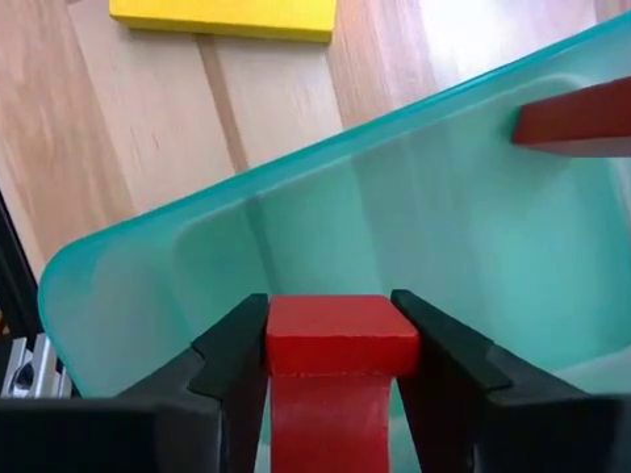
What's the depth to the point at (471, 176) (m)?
0.158
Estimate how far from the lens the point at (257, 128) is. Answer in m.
0.156
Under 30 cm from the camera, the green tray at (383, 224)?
yep
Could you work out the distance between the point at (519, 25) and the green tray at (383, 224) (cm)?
8.0
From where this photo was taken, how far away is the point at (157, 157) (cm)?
15.9
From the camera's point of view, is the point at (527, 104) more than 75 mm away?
yep
